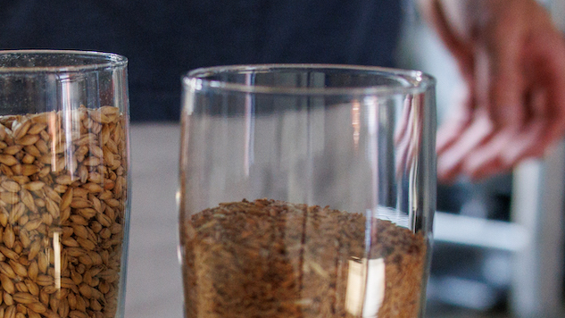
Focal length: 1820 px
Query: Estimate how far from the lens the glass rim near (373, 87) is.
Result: 49.7 cm
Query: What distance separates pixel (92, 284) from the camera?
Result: 54.6 cm
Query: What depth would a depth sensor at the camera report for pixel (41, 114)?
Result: 52.9 cm
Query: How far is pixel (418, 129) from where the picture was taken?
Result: 48.8 cm
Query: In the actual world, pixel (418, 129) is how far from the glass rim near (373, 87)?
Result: 1.9 cm
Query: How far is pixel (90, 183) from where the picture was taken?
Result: 53.7 cm
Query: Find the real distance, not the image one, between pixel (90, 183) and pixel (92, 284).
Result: 3.1 cm
